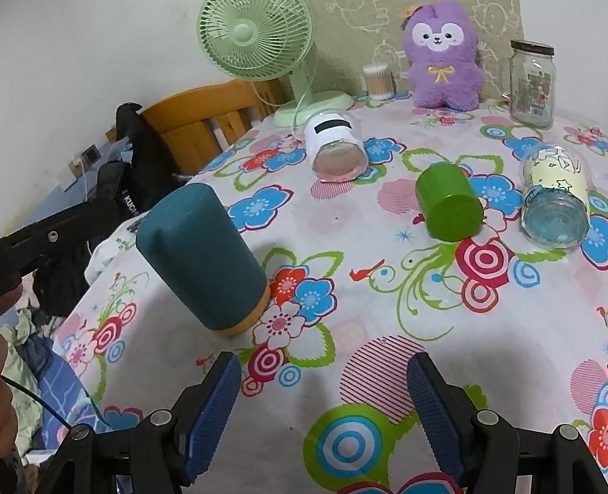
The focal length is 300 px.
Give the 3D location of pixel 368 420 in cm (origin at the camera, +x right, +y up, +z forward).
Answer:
(3.7, -10.0, 14.9)

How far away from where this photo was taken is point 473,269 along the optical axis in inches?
7.95

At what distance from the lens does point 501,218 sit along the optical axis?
0.755ft

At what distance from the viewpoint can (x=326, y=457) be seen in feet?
0.457

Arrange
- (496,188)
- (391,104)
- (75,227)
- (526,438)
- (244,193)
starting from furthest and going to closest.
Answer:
(391,104) → (244,193) → (496,188) → (75,227) → (526,438)

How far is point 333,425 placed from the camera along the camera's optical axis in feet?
0.503

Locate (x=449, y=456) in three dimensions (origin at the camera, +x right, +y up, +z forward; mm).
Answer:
(38, -54, 57)

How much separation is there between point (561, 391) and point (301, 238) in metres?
0.254

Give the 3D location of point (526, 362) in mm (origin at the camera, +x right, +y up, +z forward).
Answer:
(138, -68, 137)

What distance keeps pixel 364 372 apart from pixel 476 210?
0.148 m

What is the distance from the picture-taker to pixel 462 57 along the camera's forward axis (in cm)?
37.8

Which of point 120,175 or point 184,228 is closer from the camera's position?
point 184,228

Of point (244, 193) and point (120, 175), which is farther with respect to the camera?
point (120, 175)

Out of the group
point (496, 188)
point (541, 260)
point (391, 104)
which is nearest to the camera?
point (541, 260)

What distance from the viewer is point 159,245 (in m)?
0.166

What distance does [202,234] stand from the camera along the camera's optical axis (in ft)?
0.578

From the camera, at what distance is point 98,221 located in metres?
0.122

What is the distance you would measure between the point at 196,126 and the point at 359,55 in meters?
0.565

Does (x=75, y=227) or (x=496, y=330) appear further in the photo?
(x=496, y=330)

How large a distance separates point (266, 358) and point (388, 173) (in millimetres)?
243

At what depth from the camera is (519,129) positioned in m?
0.345

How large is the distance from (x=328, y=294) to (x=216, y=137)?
33.49 inches

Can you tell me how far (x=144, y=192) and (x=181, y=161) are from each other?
0.195m
